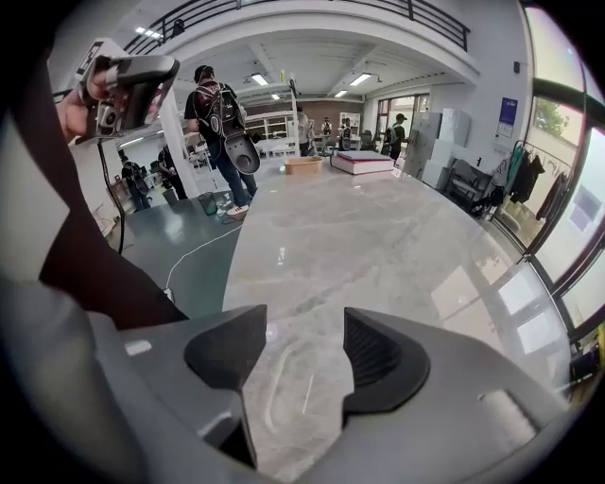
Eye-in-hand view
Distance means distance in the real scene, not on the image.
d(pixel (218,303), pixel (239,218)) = 1.06 m.
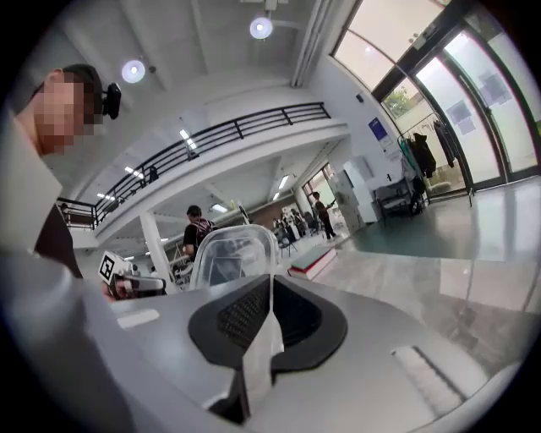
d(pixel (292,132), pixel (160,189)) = 2.95 m.
